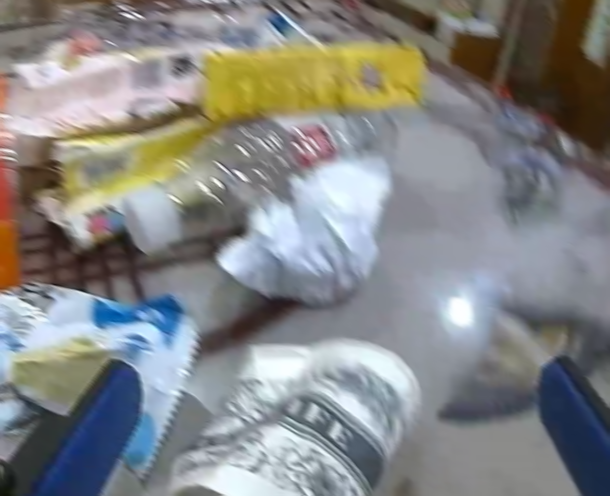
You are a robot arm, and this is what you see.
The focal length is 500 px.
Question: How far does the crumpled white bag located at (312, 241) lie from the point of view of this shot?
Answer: About 22.5 cm from the camera.

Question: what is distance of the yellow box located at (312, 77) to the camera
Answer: Maybe 26.4 cm.

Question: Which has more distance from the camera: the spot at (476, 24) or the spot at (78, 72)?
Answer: I'd go with the spot at (476, 24).

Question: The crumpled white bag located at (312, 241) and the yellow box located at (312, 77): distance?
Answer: Best guess: 9.7 cm.

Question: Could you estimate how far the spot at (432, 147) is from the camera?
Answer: Close to 41.8 cm.

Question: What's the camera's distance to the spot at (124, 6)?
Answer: Roughly 71.2 cm.

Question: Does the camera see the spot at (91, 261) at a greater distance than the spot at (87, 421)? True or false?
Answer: True

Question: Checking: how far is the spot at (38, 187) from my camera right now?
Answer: It's about 24.1 cm away.

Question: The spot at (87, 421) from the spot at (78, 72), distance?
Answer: It's about 24.5 cm.

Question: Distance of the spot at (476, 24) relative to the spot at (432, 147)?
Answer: Roughly 259.0 cm in a straight line.

